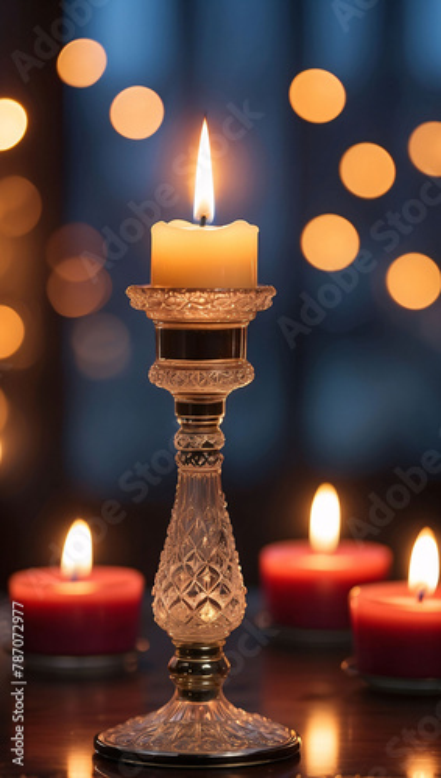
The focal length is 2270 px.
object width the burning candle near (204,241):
44 mm
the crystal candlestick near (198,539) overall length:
203 mm
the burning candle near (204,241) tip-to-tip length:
71 mm
